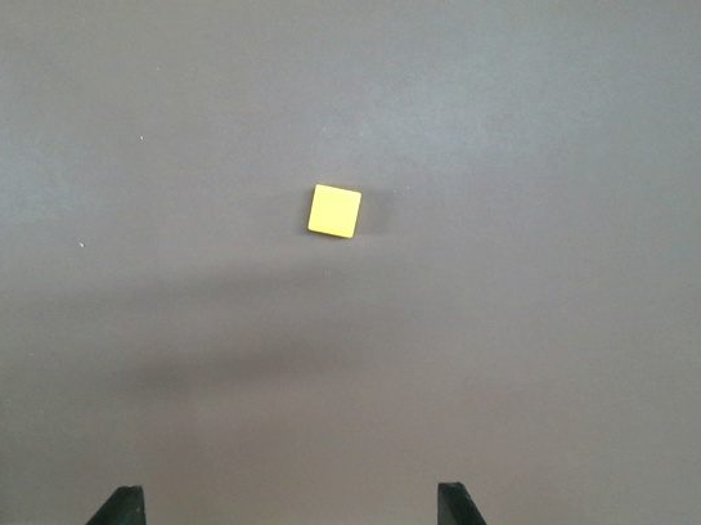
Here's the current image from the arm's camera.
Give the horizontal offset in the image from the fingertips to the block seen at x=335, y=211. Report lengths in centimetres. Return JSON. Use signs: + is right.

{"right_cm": 2.6}

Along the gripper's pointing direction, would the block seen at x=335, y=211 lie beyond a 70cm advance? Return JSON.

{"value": false}

